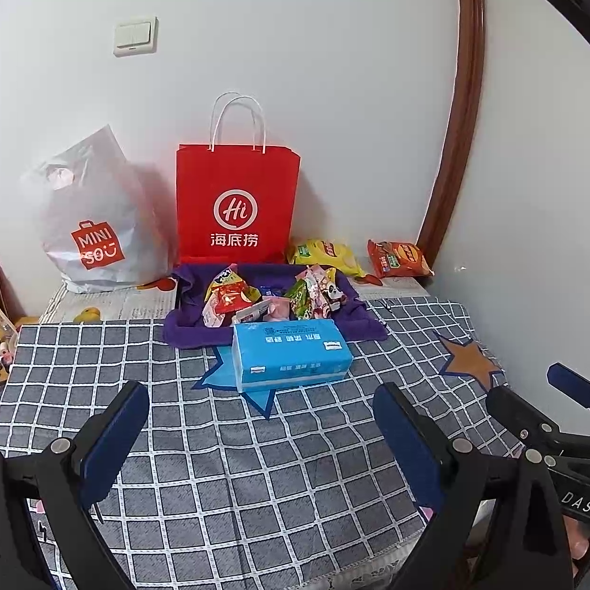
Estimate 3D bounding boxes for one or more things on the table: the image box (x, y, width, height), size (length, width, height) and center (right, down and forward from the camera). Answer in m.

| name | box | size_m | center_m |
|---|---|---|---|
| blue tissue pack | [232, 319, 121, 74] | [0.157, 0.078, 0.059] | [-0.009, 0.089, 0.406] |

